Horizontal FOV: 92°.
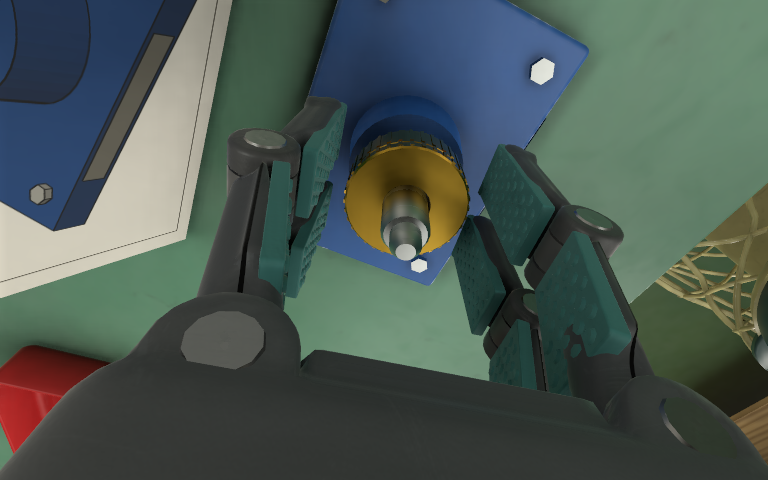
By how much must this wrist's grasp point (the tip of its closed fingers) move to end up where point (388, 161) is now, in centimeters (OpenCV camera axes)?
(-0.6, -1.5, -0.7)

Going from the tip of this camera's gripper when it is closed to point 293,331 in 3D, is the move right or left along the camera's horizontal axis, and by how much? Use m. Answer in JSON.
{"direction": "left", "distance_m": 0.018}

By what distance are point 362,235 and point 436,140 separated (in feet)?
0.143

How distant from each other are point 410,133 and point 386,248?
0.141 feet

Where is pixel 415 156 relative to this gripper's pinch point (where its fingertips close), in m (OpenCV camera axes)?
(0.003, -0.016, -0.008)

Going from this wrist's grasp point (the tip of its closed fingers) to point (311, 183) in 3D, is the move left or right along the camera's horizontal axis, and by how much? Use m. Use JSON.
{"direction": "left", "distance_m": 0.026}

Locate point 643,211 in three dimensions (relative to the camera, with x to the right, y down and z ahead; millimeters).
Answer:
(142, -16, 201)

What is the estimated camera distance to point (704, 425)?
4.5 centimetres

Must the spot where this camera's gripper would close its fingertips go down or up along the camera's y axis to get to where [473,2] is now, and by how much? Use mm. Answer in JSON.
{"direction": "up", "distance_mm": 78}

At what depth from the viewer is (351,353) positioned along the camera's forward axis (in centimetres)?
27.7

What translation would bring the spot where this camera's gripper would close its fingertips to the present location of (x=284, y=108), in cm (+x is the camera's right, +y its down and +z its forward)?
(-5.6, -5.2, 5.0)

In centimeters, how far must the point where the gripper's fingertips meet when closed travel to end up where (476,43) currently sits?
7.5

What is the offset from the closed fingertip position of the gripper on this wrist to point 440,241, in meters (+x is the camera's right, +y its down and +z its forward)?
(0.014, 0.012, 0.010)

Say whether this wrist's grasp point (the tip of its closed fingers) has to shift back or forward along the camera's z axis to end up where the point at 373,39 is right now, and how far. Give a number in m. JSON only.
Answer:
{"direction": "forward", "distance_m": 0.019}

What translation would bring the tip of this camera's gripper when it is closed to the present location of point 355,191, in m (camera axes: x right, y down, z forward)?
(-0.017, -0.006, 0.000)

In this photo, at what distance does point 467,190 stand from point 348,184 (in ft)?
0.134

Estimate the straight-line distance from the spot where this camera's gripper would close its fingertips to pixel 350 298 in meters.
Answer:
0.131

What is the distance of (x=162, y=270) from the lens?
9.40 inches

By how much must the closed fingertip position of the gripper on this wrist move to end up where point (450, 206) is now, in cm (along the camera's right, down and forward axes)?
(1.6, -0.1, 0.2)

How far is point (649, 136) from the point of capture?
0.179m
